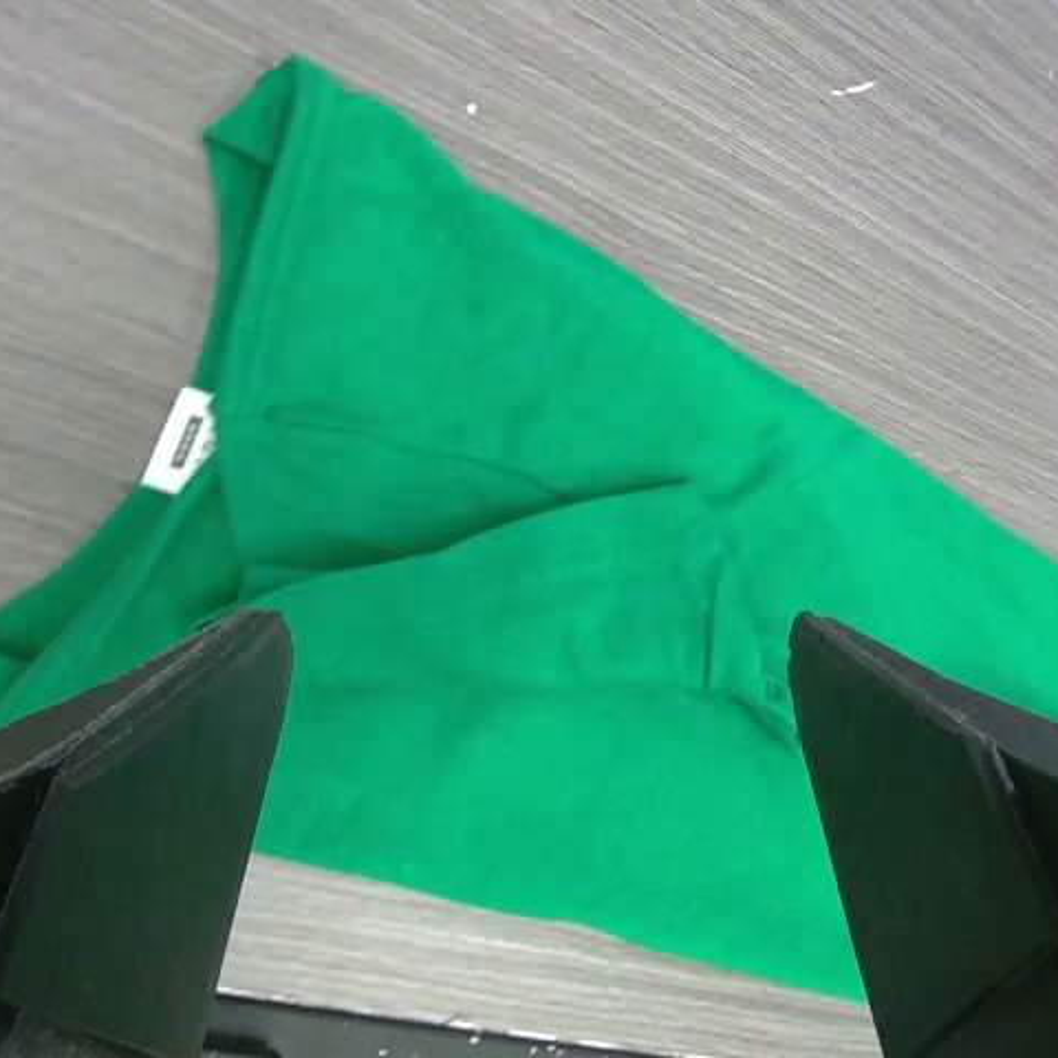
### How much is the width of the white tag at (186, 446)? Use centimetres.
1.5cm

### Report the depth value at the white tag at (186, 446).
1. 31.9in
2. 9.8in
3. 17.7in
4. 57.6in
2. 9.8in

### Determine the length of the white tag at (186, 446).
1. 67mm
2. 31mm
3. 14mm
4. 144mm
2. 31mm

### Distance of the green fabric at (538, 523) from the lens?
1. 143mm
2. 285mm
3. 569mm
2. 285mm

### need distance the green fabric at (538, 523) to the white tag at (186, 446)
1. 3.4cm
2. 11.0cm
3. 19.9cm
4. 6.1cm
2. 11.0cm

